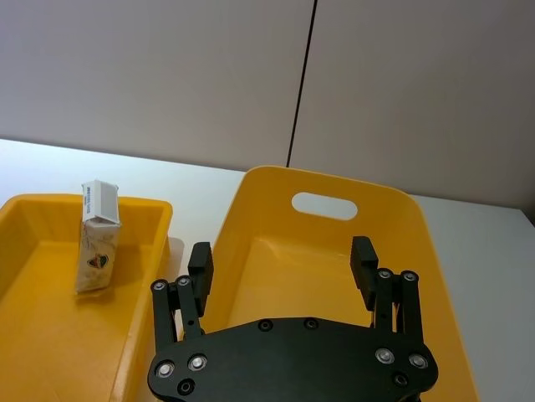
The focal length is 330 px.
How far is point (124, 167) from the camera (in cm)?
53.2
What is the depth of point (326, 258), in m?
0.445
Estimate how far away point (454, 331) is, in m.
0.250
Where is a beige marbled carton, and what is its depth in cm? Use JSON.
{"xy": [99, 239], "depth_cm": 31.8}
